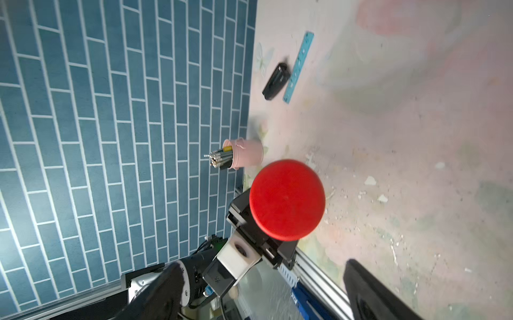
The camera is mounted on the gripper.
- the red cap distance (gripper tips): 60 millimeters
